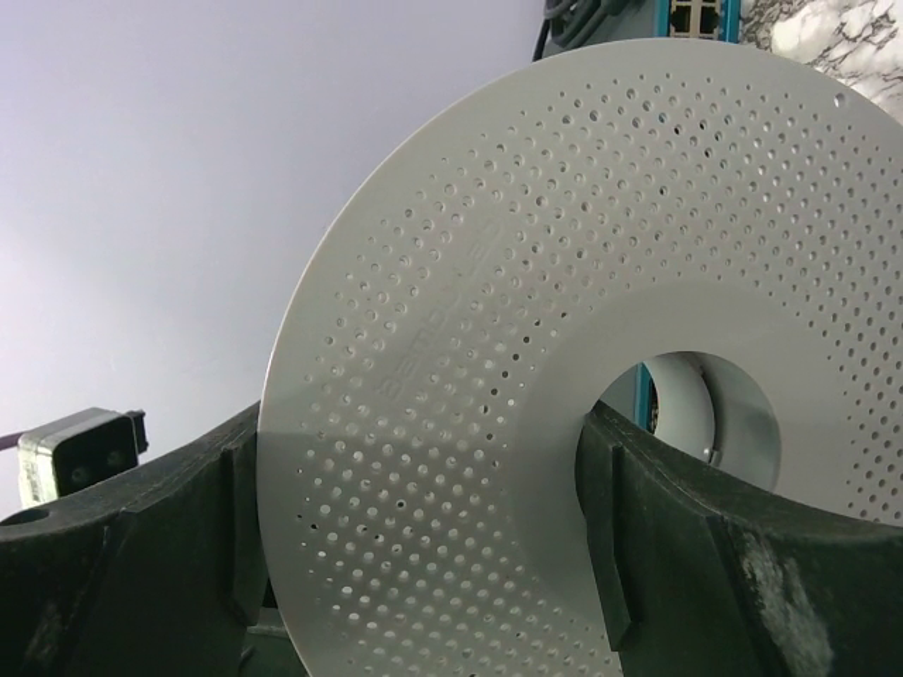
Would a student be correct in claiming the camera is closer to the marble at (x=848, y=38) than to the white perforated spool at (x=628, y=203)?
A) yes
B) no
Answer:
B) no
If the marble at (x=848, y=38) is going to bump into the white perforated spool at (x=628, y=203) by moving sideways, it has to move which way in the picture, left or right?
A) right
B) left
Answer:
B) left
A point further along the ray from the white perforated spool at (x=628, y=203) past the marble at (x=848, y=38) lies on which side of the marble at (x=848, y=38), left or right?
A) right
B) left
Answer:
A) right
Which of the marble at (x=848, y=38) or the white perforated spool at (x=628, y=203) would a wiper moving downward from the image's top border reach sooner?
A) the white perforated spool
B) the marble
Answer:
B) the marble
